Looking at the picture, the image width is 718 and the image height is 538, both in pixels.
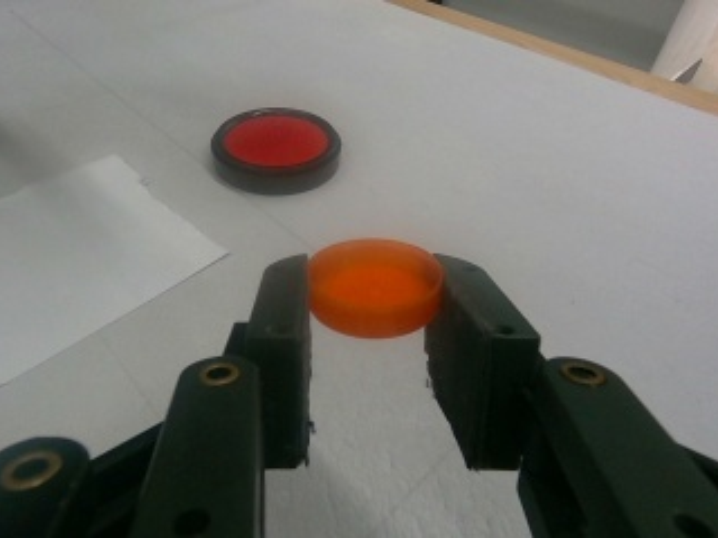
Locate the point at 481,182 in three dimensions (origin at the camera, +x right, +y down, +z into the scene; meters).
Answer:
(0.065, -0.046, 0.265)

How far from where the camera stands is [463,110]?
323 millimetres

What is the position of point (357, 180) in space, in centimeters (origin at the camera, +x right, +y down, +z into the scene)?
(-0.1, -4.7, 25.7)

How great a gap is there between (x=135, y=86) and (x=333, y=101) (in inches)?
5.24

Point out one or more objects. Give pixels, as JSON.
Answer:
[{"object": "flat orange cap", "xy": [373, 288]}]

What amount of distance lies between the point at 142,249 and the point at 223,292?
0.149 ft

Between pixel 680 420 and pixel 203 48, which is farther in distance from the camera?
pixel 203 48

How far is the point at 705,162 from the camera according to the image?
0.297 metres

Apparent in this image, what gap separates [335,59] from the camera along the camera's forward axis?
37.0 centimetres

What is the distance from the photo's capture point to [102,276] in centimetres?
19.3

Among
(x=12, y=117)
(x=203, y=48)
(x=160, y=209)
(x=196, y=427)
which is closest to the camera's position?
(x=196, y=427)

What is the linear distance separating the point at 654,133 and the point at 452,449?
0.877ft

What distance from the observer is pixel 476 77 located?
1.193 feet

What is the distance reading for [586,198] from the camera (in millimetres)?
262

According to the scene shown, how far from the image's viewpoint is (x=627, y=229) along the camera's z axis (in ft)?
0.803

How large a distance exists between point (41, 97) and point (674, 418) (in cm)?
36.8

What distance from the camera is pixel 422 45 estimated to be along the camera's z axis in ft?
1.314

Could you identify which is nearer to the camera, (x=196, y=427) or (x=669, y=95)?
(x=196, y=427)
